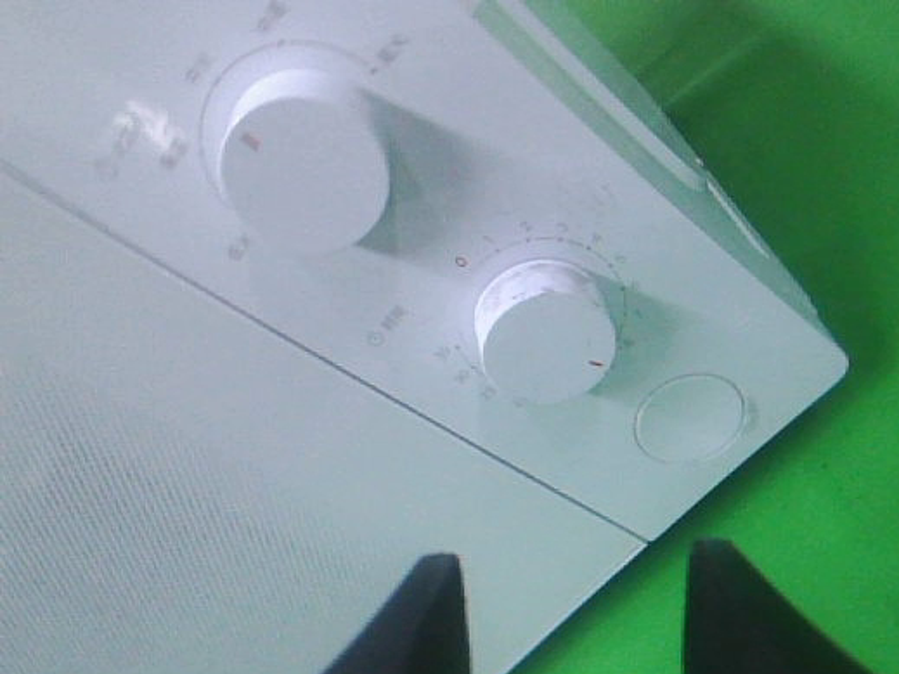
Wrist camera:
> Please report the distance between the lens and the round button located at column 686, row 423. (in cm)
26.8cm or so.
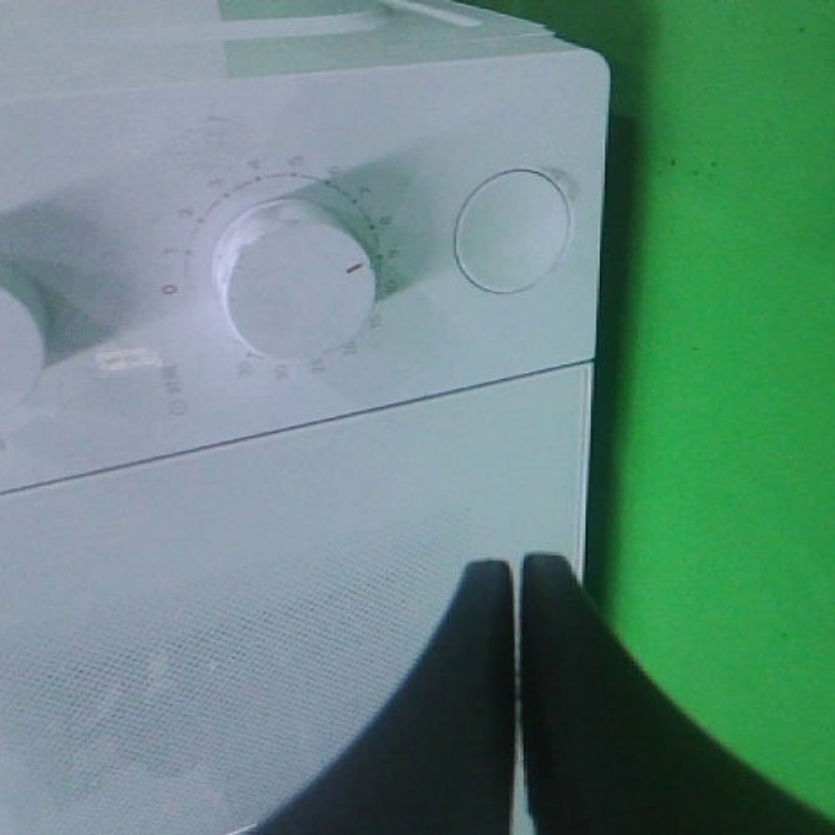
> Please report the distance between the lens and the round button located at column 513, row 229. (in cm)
24.2cm or so.
